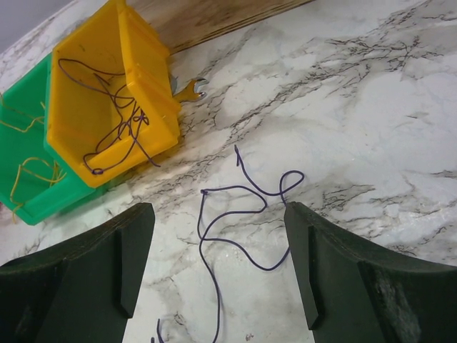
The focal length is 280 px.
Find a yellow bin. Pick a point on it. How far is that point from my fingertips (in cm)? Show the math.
Where the fingertips would meet: at (218, 210), depth ≈ 14.9 cm
Yellow bin: at (141, 56), depth ≈ 28.2 cm
Ahead = object depth - fingertip depth = 28.2 - 14.9 = 13.3 cm
Right of the fingertips ≈ -8.4 cm
Down from the fingertips ≈ -13.7 cm
Distance = √(ahead² + right² + down²) = √(13.3² + (-8.4)² + (-13.7)²) = 20.9 cm
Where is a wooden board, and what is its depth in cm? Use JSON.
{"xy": [184, 23], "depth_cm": 36.4}
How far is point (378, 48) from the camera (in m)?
0.250
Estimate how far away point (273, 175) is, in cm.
25.8
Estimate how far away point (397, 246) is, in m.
0.199
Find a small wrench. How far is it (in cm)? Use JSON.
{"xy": [189, 94], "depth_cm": 33.4}
